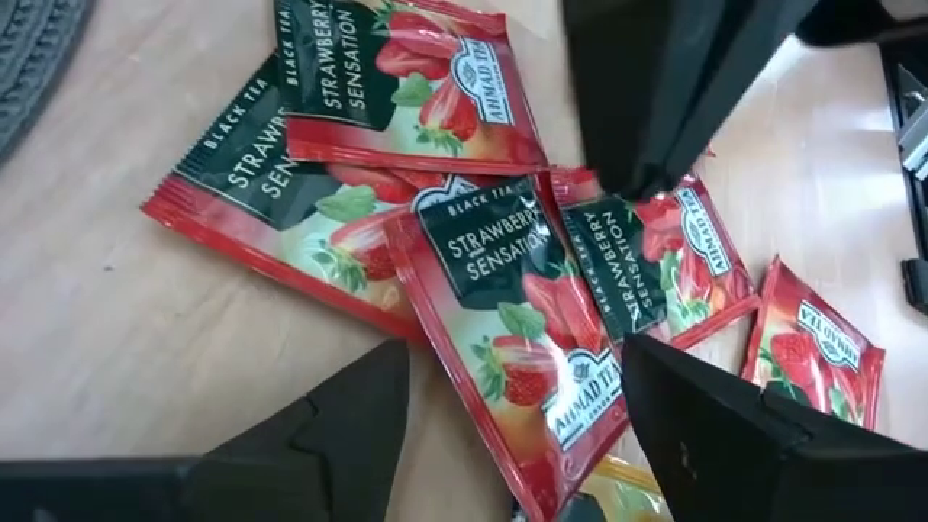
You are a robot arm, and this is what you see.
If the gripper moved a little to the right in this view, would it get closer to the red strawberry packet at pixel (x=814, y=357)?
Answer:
yes
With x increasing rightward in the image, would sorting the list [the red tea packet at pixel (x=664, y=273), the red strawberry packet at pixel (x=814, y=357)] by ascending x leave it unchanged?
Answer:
yes
